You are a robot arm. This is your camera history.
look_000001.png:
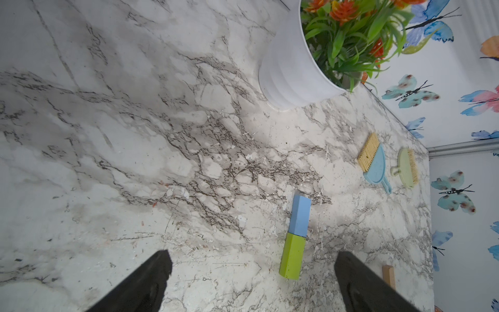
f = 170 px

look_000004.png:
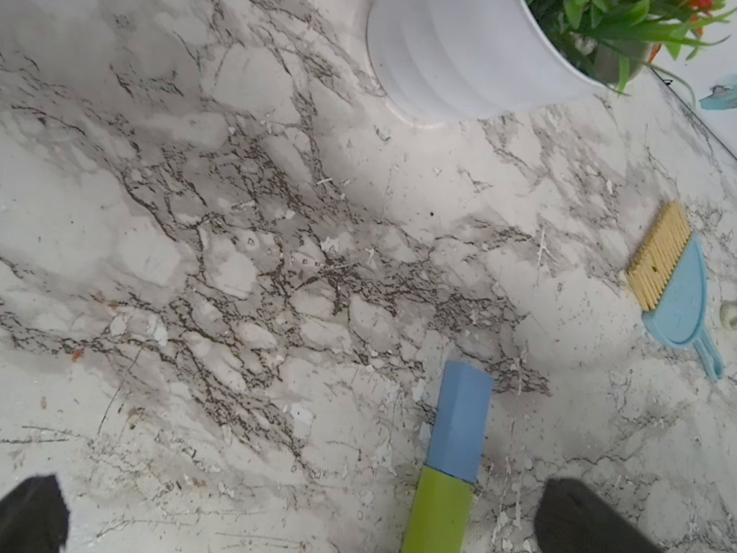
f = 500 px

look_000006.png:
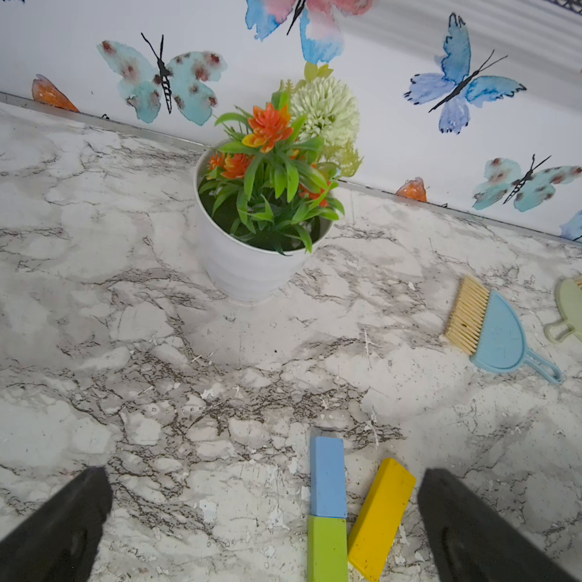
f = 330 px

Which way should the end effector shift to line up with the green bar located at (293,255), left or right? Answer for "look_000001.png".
Right
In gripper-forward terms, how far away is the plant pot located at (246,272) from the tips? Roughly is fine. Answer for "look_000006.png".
20 cm
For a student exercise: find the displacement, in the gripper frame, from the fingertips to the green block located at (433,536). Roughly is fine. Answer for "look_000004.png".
7 cm to the right, then 18 cm down, then 11 cm forward
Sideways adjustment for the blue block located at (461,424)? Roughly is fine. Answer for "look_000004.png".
10 cm to the right
